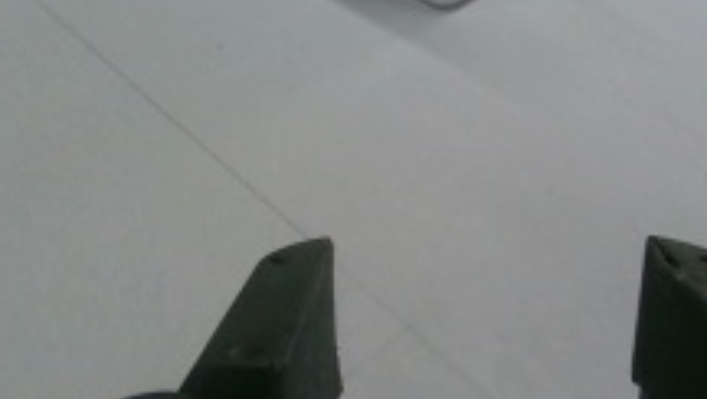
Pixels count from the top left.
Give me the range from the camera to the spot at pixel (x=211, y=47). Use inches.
10.5 in

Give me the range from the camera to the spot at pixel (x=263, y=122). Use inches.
9.3 in

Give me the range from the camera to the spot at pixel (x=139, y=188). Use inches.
8.7 in

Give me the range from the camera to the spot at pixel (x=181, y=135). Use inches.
9.3 in

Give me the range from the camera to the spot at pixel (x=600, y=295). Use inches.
6.9 in

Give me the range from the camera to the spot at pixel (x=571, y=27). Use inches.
9.9 in

